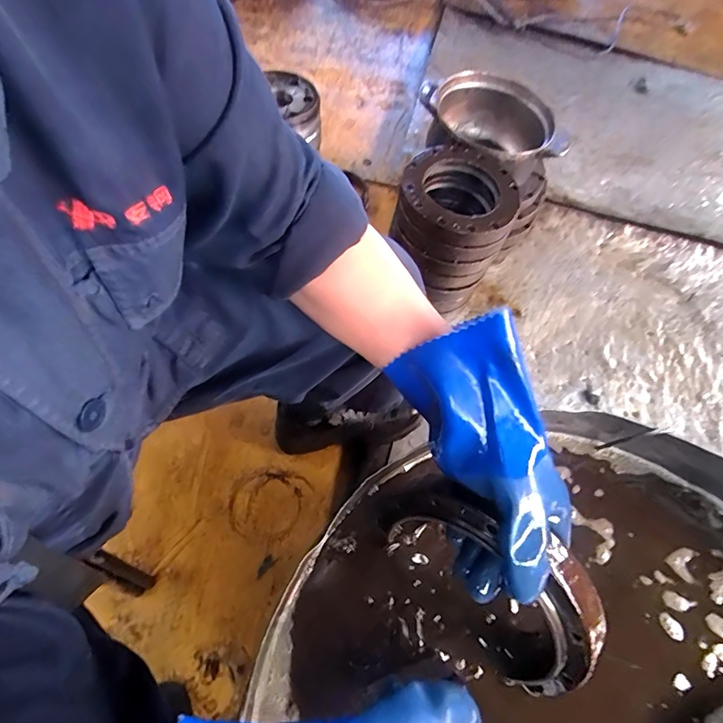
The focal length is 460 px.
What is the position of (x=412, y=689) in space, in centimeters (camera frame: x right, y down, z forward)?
(3.3, 21.2, 29.6)

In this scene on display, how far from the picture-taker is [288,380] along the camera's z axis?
17.39 inches

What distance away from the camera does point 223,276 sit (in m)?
0.401

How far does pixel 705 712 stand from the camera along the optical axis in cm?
40.1

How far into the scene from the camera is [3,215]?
205mm

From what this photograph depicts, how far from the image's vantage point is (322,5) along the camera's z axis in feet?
5.309

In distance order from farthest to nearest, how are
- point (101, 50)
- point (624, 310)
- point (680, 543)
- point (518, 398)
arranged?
point (624, 310), point (680, 543), point (518, 398), point (101, 50)

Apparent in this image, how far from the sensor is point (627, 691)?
1.325 feet

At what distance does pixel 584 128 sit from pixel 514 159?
77.5 cm

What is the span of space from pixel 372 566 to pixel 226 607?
1.266 feet

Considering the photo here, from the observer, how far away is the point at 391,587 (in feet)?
1.390

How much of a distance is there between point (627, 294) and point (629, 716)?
88.0 centimetres

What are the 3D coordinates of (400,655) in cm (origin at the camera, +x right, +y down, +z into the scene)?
(3.3, 25.2, 39.3)

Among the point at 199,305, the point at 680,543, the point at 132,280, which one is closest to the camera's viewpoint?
the point at 132,280

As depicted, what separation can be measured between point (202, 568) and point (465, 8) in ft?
6.360

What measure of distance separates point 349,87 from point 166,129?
1.349 meters

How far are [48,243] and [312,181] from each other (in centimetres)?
17.5

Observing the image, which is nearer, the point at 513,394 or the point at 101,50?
the point at 101,50

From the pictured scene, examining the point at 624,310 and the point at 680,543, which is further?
the point at 624,310

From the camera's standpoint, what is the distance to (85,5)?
7.37 inches

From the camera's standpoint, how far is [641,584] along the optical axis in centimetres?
44.3

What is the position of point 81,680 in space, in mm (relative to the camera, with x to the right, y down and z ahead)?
(-199, 227, 324)

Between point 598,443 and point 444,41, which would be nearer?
point 598,443
